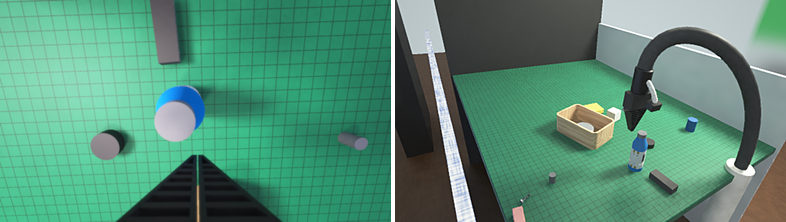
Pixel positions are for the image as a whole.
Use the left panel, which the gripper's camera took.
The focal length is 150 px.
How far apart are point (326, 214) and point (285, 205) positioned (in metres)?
0.088

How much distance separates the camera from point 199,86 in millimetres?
246

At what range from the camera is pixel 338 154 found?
270 mm

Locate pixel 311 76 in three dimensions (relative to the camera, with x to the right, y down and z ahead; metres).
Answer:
(0.193, -0.057, 0.244)

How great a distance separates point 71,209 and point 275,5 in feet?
1.686

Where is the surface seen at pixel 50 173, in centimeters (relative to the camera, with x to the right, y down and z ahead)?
(-26.9, 11.6, 27.3)

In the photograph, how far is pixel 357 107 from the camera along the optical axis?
0.835 ft

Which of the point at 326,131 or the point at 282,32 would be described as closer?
the point at 282,32

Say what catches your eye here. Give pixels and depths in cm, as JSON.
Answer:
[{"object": "cap", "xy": [107, 144], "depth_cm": 24.1}, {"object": "block", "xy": [165, 31], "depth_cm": 20.8}, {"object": "bottle", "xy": [178, 113], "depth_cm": 10.5}]

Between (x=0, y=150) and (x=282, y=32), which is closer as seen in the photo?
(x=282, y=32)

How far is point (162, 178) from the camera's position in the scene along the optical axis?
0.276 metres

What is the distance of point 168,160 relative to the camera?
0.270m

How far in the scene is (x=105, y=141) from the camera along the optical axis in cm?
24.0

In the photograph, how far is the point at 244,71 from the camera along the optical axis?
0.793 feet

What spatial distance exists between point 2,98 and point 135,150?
23.5 centimetres

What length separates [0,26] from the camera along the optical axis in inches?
8.90

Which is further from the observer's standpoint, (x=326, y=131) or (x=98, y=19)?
(x=326, y=131)

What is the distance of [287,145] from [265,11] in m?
0.228
